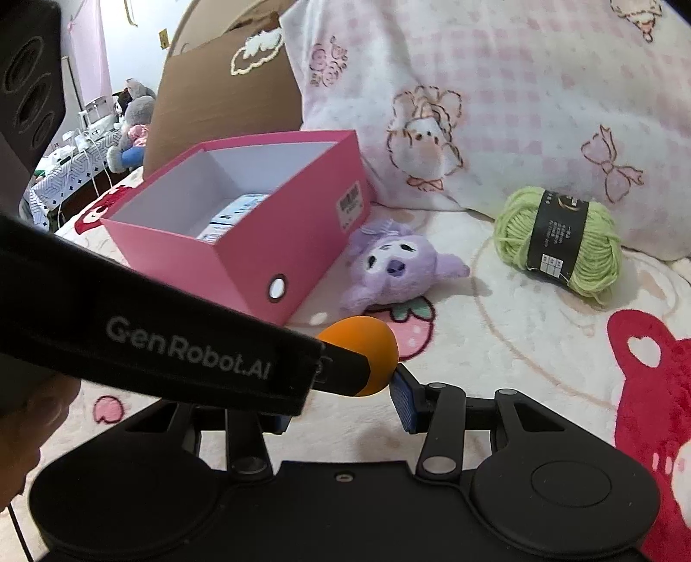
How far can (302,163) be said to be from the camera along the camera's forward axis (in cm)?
37.1

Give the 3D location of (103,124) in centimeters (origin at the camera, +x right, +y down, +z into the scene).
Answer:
(-121.8, -88.8, 110.7)

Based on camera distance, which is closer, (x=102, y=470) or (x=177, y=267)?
(x=102, y=470)

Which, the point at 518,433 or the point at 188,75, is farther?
the point at 188,75

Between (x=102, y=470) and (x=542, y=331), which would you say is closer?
(x=102, y=470)

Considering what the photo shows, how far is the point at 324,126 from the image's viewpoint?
1.207ft

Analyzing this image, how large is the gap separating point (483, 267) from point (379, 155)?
17.6 centimetres

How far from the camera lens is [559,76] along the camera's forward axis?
0.702 feet

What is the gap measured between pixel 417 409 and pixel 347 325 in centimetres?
5.6

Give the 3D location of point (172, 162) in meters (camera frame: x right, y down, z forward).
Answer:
(-0.257, -0.205, 0.404)

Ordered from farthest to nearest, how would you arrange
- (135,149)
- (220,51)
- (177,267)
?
(135,149)
(220,51)
(177,267)

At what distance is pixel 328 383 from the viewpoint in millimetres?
110

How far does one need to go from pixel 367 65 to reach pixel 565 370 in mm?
393

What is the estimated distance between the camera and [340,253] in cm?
33.9

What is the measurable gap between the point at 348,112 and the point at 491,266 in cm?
25.5

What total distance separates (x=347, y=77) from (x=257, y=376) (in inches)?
16.44

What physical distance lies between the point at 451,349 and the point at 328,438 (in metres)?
0.109

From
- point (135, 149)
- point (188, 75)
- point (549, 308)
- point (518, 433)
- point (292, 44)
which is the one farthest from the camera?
point (135, 149)

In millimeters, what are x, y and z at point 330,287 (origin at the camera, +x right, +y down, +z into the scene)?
(-12, -12, 307)

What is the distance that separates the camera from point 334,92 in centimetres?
37.0

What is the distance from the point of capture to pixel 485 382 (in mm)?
202

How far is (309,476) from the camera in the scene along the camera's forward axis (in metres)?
0.055

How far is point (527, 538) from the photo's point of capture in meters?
0.032
